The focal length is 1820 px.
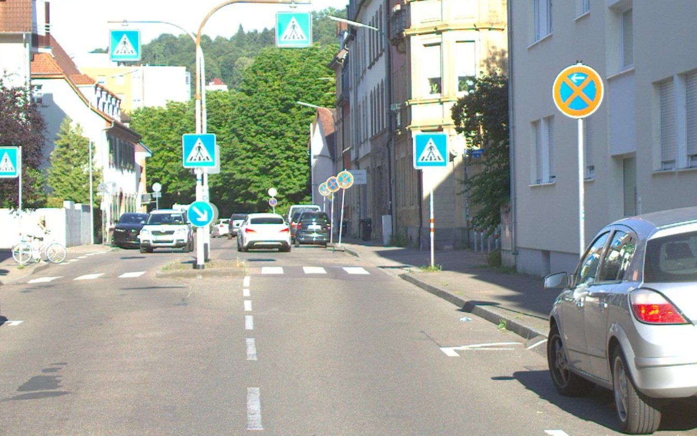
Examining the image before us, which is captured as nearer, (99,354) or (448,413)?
(448,413)

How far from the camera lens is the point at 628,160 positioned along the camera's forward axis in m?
29.1

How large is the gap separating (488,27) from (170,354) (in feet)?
133

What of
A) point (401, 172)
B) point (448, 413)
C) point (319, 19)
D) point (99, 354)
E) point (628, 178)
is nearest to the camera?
point (448, 413)

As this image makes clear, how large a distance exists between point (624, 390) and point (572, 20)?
21.4 metres

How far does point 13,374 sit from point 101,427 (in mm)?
5118

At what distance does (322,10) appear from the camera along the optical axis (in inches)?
1638

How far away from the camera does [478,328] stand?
23561mm

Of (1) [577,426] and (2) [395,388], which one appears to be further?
(2) [395,388]

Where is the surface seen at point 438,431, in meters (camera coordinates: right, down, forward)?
(0.63, 1.48, 12.68)

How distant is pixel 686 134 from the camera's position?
25.3 metres

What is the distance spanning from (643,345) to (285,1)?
3034cm

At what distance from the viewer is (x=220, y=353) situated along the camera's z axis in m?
19.4

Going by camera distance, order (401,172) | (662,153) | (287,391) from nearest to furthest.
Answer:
(287,391)
(662,153)
(401,172)

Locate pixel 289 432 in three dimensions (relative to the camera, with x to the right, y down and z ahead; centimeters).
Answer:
(-41, 147, 1259)

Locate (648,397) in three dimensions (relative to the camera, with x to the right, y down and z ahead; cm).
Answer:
(195, 116, 1185)

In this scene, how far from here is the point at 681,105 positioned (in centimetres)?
2564

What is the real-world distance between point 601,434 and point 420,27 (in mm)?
50616

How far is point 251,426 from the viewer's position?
12.9 m

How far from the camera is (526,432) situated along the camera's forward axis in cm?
1271

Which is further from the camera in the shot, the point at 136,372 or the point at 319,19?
the point at 319,19

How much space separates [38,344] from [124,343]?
4.13 ft

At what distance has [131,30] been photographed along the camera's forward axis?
47.3 metres
